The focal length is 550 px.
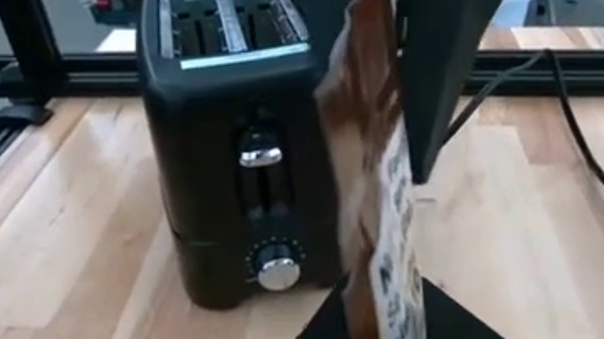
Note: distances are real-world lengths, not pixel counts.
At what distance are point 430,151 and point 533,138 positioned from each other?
0.459 meters

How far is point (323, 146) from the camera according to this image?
313mm

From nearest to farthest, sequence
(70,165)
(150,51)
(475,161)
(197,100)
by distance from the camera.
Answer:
(197,100) < (150,51) < (475,161) < (70,165)

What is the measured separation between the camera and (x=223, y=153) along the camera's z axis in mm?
306

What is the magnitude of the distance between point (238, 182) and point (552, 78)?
40.2cm

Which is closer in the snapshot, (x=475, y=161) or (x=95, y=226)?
(x=95, y=226)

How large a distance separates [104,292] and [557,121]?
43.6 cm

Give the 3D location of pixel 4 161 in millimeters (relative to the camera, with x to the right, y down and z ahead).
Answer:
(-279, -6, 533)

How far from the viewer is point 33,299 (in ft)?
1.275

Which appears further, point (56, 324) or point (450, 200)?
point (450, 200)

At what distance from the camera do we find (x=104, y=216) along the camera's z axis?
0.458 m

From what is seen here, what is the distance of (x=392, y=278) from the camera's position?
6.3cm

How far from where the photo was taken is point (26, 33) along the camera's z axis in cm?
58.5

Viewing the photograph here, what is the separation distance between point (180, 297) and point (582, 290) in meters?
0.276

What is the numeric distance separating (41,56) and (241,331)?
409mm

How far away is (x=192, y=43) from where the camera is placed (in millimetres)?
344

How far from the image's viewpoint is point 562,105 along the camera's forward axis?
0.526 metres

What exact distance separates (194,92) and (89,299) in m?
0.183

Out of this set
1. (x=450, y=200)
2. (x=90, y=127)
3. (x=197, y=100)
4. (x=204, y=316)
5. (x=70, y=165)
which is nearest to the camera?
(x=197, y=100)

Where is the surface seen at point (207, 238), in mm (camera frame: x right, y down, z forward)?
(-57, 42, 335)

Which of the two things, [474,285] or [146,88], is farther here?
[474,285]

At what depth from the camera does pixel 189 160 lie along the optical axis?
1.006ft

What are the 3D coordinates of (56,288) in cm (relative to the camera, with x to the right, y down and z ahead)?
(-17.4, 8.5, 39.6)
